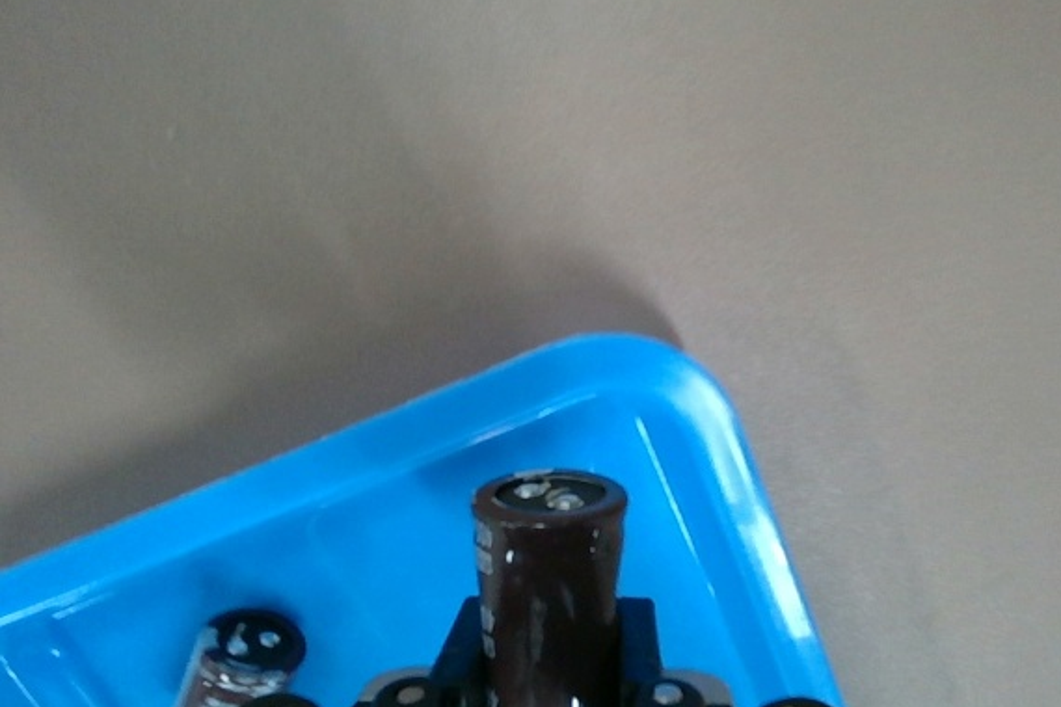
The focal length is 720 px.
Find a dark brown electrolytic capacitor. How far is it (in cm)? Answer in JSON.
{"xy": [544, 657], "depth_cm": 13.1}
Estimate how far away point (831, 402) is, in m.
0.22
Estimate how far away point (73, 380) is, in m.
0.20
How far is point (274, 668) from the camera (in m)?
0.20
